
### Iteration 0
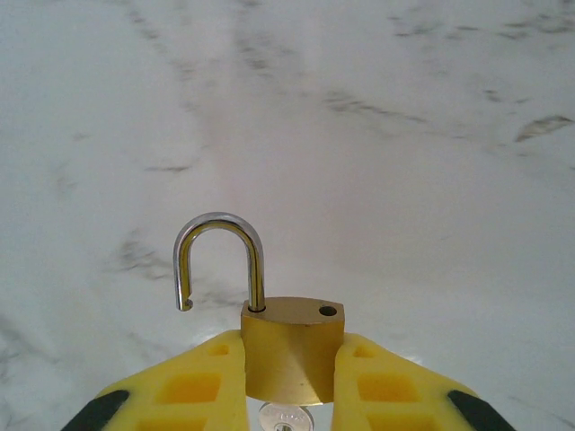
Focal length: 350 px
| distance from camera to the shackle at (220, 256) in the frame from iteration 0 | 130 millimeters. |

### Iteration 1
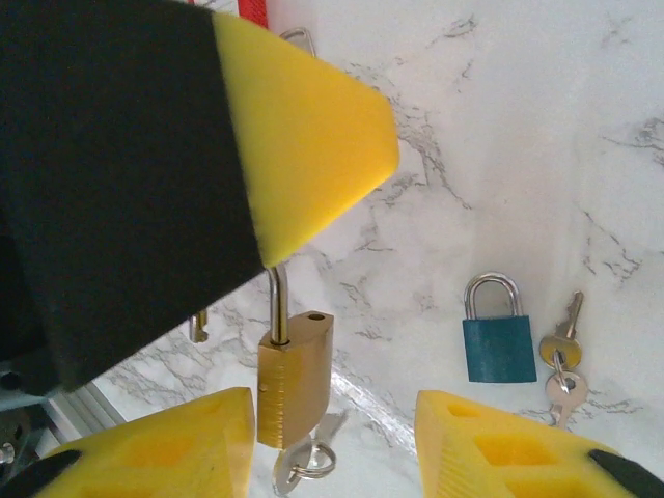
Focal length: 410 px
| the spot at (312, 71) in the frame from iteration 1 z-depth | 60 millimeters. |

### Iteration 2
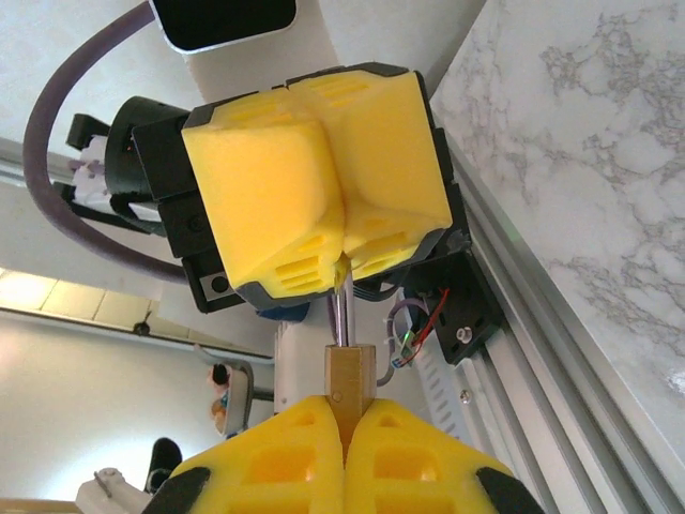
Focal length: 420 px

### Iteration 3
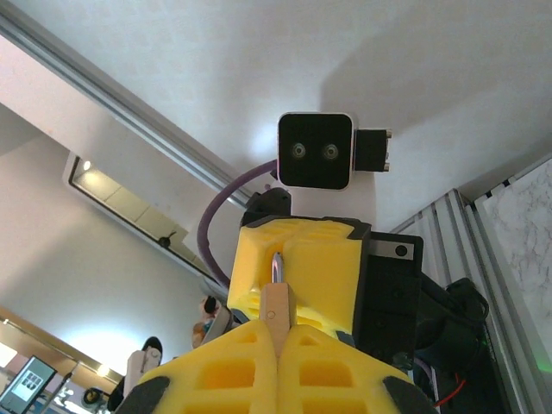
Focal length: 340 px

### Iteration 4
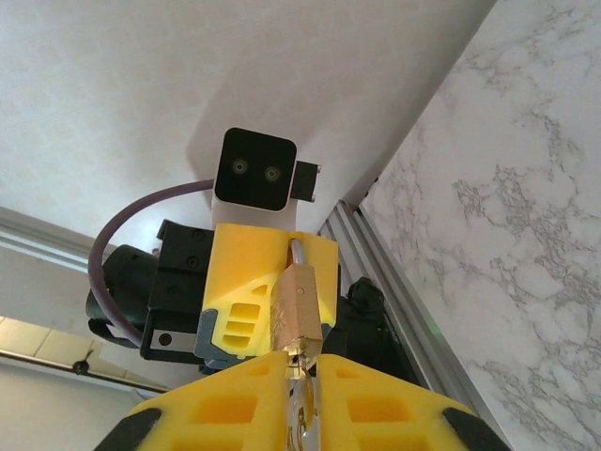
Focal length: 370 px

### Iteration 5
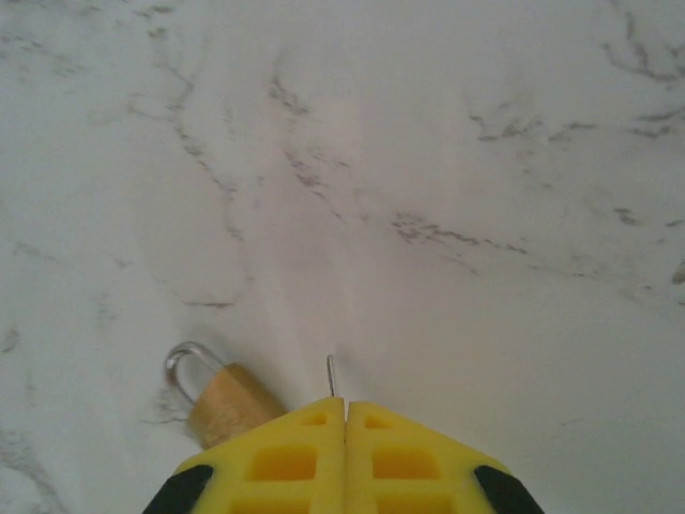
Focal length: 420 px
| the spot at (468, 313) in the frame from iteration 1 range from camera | 168 millimeters. |
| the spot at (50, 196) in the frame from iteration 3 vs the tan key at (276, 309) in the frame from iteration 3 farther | The spot at (50, 196) in the frame from iteration 3. |
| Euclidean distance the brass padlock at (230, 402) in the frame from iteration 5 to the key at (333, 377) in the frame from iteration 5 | 28 millimeters. |
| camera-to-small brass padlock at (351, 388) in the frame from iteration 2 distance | 86 millimeters. |
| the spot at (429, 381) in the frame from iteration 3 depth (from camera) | 418 millimeters. |
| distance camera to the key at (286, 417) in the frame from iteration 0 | 95 millimeters. |
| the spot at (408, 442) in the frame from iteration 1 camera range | 177 millimeters. |
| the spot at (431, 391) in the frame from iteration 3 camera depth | 411 millimeters. |
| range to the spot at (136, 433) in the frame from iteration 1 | 71 millimeters. |
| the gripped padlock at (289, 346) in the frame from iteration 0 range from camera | 81 millimeters. |
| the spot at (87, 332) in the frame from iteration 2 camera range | 2820 millimeters. |
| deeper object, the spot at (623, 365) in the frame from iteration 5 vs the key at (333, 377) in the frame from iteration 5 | The key at (333, 377) in the frame from iteration 5. |
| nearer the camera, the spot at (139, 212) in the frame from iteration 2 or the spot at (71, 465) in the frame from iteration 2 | The spot at (139, 212) in the frame from iteration 2. |
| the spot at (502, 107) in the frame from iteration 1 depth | 167 millimeters. |
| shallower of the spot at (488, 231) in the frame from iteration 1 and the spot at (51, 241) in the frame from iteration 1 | The spot at (51, 241) in the frame from iteration 1. |
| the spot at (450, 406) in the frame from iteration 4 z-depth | 65 millimeters. |
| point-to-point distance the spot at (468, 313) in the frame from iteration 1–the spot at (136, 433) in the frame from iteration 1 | 133 millimeters. |
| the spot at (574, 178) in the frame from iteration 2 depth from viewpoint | 301 millimeters. |
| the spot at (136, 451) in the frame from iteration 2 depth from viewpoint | 2529 millimeters. |
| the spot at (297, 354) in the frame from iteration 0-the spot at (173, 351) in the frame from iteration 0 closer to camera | The spot at (297, 354) in the frame from iteration 0. |
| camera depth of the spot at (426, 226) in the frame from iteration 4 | 427 millimeters. |
